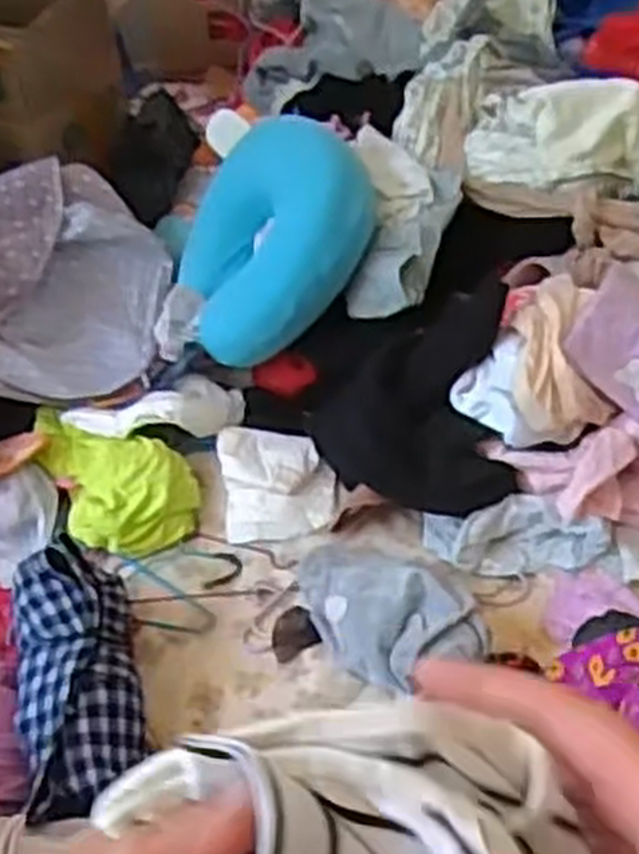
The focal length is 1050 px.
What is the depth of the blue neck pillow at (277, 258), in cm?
125.3
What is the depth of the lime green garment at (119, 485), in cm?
120.3
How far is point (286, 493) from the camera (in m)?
1.192
